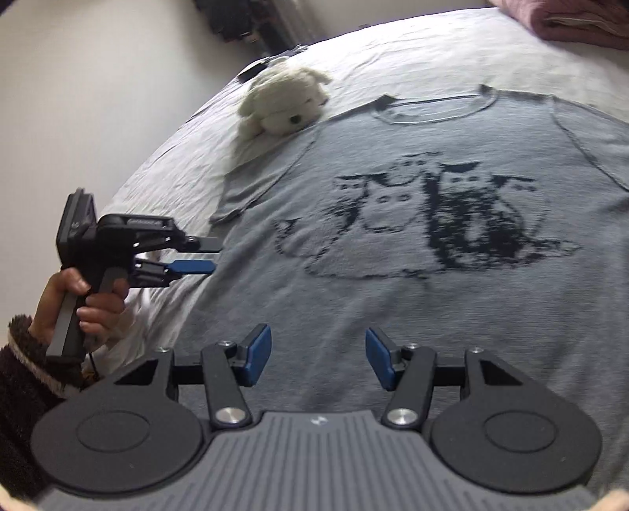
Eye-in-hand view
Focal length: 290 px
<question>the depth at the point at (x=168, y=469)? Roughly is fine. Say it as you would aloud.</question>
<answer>Four centimetres</answer>
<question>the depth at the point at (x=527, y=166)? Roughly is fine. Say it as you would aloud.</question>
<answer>Twenty-three centimetres</answer>
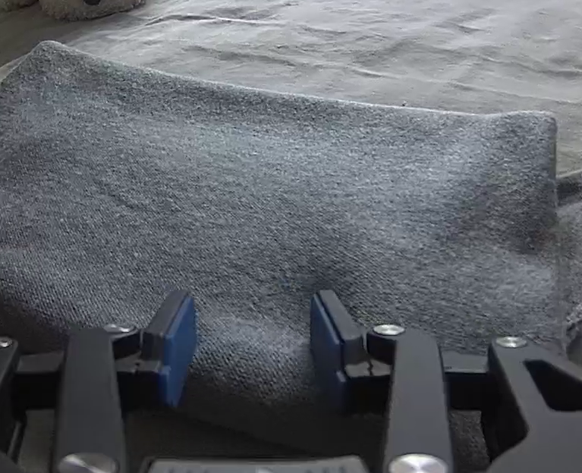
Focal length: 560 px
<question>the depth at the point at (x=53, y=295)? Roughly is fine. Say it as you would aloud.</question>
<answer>Seventeen centimetres</answer>
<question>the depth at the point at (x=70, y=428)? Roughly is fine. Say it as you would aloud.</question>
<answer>Seven centimetres</answer>
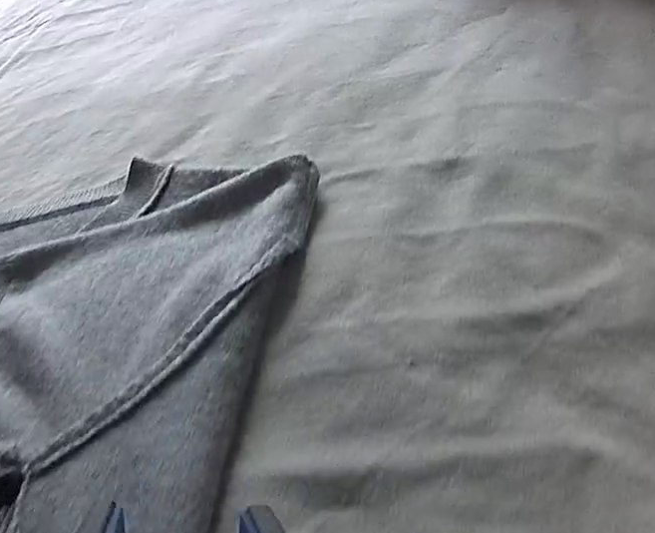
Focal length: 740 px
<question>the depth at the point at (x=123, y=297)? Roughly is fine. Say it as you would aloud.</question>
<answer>Thirty-three centimetres</answer>
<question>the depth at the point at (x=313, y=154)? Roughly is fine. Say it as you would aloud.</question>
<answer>Forty-one centimetres</answer>
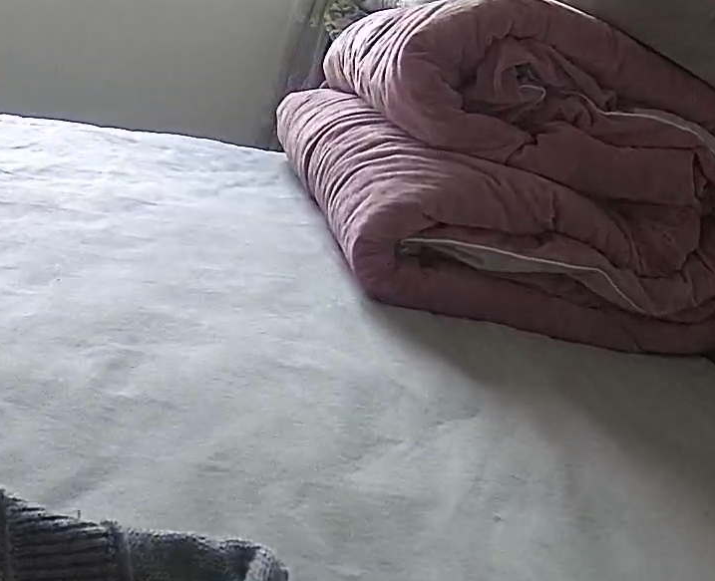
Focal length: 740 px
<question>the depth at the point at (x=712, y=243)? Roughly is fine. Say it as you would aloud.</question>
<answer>Seventy-six centimetres</answer>
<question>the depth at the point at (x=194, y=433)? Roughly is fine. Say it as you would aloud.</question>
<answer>Thirty-seven centimetres</answer>
